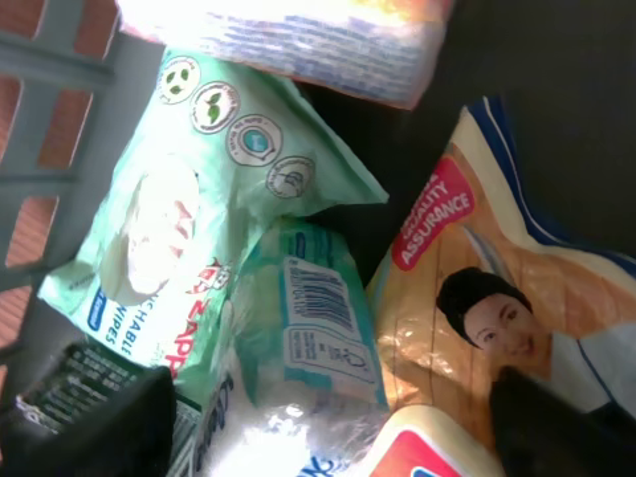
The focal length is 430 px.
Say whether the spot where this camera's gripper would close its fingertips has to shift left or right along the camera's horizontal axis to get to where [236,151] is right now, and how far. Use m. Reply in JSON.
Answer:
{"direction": "left", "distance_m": 0.022}

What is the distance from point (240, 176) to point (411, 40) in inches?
2.10

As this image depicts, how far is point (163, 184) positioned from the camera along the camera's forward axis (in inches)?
4.64

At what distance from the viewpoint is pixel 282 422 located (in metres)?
0.070

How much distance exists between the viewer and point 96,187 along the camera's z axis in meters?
0.149

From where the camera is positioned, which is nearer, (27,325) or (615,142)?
(615,142)

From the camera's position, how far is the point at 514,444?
82 mm

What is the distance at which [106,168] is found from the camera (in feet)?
0.483

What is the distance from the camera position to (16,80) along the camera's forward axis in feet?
0.361

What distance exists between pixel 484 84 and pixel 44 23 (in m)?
0.120

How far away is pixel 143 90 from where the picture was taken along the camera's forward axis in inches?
5.51

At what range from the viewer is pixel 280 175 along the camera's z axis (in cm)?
11.3

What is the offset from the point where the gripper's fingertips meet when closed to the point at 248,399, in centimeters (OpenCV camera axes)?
(-1.3, -0.7, -2.4)

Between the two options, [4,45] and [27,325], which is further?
[27,325]

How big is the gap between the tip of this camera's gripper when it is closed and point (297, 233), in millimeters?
43

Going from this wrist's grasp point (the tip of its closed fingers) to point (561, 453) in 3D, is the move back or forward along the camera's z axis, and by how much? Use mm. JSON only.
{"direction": "back", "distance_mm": 29}

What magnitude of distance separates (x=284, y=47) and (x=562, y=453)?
0.093 meters

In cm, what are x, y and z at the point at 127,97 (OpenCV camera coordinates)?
(-6.1, -4.5, 13.9)

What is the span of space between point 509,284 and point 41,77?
0.130m

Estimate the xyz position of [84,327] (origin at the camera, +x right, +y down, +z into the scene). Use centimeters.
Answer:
(-7.2, 2.7, 13.3)

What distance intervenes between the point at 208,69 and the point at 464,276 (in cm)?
8.1

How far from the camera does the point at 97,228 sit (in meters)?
0.141

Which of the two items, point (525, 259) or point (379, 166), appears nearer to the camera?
point (525, 259)

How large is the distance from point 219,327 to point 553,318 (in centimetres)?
8.5

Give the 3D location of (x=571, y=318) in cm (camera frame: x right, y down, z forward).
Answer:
(5.5, 1.7, 9.1)

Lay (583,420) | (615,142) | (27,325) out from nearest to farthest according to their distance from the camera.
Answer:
(583,420), (615,142), (27,325)

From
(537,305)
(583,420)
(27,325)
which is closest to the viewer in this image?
(583,420)
